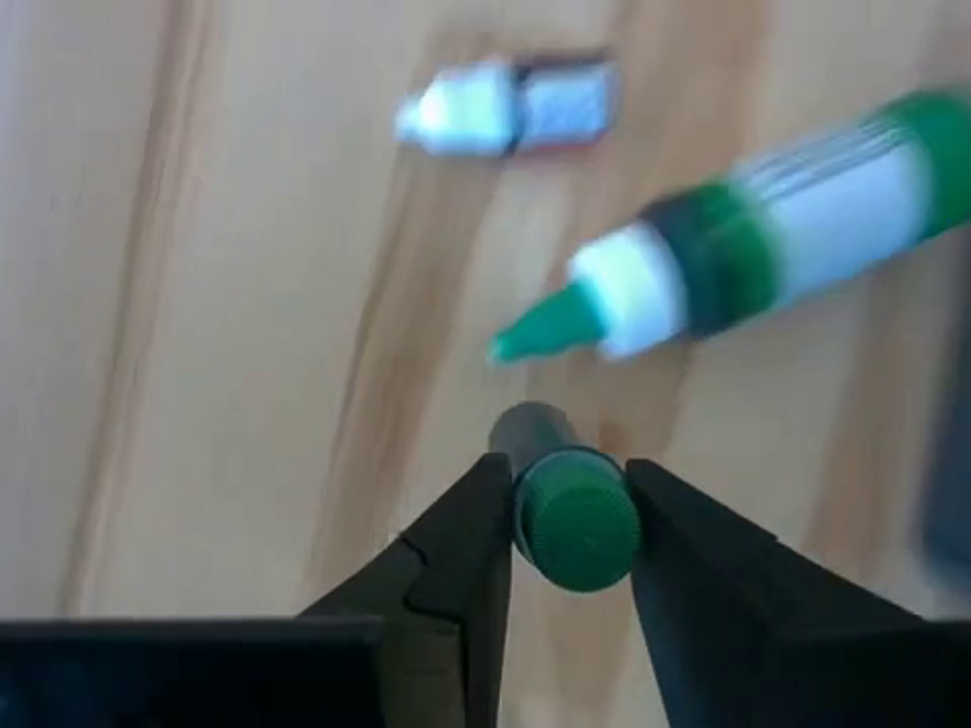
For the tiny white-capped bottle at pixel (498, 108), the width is 2 cm.
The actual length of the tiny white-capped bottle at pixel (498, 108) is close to 5 cm.
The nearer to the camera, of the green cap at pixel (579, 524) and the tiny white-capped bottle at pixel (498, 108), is the green cap.
